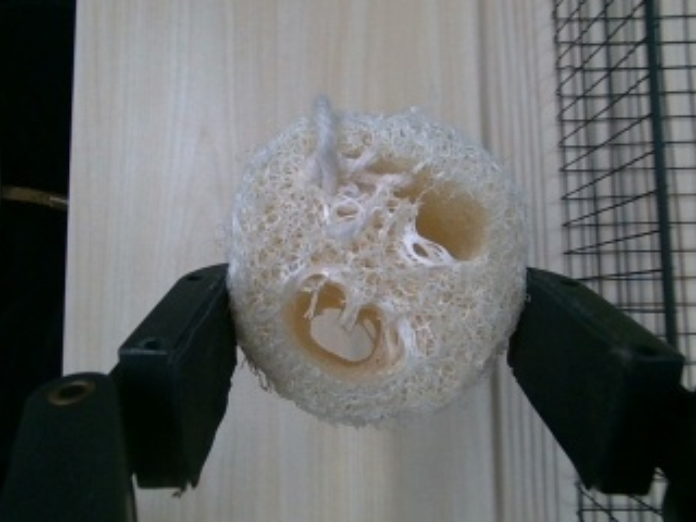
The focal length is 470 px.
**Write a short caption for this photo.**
Gripper holding a loofah slice

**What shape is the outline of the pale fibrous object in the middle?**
Its outline is roughly round.

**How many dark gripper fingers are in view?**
There are two dark gripper fingers in view.

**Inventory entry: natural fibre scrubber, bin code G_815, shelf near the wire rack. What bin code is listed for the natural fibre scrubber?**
G_815

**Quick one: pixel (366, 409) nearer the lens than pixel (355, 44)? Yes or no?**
Yes.

